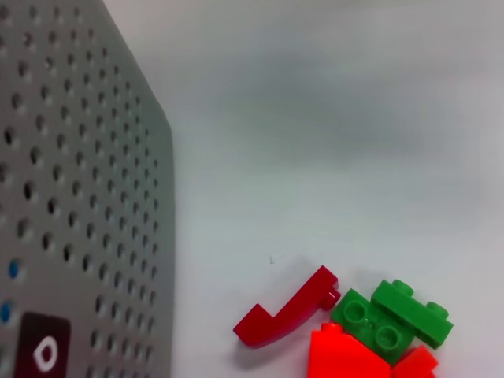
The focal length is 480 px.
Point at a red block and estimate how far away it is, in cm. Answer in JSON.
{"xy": [260, 328], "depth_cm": 20.3}
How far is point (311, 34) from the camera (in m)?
0.28
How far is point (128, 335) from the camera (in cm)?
16.7
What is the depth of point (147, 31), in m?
0.31
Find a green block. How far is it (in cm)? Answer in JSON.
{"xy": [376, 330], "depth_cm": 19.5}
